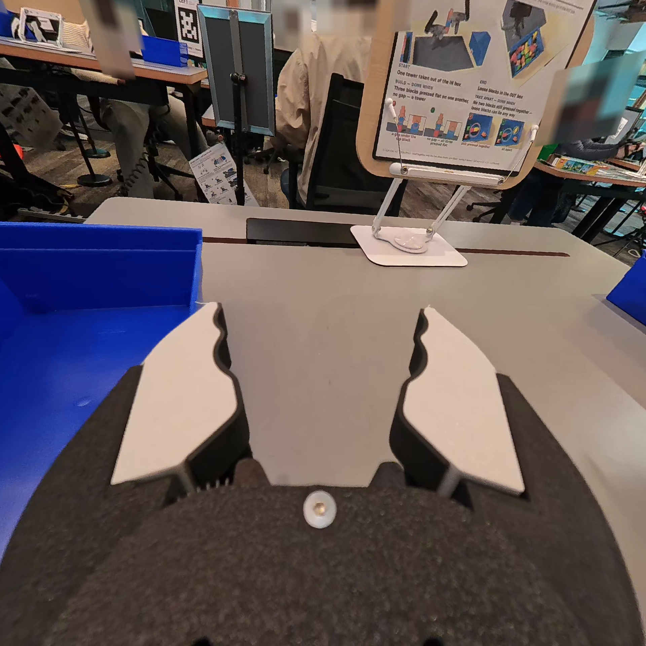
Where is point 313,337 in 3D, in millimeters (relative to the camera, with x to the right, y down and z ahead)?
(-12, 19, 351)

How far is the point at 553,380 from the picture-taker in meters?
0.358

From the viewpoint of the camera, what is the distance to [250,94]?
0.933 meters

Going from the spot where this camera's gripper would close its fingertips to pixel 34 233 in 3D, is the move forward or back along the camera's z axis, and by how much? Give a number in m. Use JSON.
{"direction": "forward", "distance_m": 0.121}

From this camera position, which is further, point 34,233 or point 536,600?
point 34,233

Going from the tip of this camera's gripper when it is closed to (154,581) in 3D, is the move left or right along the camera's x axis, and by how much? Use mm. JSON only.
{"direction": "left", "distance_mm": 25}

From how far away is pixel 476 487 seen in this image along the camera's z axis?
0.057 meters

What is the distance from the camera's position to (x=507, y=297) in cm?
49.5

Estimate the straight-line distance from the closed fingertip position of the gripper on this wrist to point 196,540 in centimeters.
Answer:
11.1

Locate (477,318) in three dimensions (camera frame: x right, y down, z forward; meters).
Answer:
(0.247, -0.007, 0.433)

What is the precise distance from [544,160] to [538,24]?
231.6cm

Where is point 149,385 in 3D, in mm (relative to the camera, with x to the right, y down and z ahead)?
(-50, 18, 78)

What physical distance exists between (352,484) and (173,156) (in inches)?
155.46

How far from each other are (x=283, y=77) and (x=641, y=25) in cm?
801.2

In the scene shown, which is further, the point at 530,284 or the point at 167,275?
the point at 530,284

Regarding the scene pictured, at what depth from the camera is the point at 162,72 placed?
1232 mm

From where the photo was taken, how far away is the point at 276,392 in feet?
0.934

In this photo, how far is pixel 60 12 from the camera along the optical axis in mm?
1243

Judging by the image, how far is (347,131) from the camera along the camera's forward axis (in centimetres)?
105.9

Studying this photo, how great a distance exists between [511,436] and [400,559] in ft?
0.140

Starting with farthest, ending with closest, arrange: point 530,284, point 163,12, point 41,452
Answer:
point 163,12
point 530,284
point 41,452

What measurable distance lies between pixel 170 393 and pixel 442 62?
20.55 inches

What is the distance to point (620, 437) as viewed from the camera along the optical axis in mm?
306

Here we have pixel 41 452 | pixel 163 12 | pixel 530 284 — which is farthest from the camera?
pixel 163 12

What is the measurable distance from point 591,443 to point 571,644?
1.238 ft

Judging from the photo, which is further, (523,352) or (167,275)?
(523,352)

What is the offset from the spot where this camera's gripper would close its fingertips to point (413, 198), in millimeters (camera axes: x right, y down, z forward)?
(1106, -1515, 3172)
